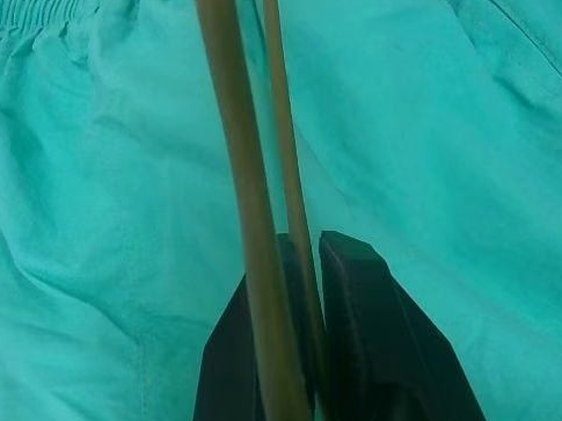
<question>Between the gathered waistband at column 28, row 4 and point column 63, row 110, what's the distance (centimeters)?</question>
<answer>6.1 centimeters.</answer>
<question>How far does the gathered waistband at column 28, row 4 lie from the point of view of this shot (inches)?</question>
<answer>8.0 inches.</answer>
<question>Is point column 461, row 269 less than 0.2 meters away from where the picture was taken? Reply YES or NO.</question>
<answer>YES.</answer>
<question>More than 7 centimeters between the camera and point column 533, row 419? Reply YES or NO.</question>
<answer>YES.</answer>
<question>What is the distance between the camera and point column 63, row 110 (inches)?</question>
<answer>7.3 inches.</answer>
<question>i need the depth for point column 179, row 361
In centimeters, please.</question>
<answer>14.8 centimeters.</answer>
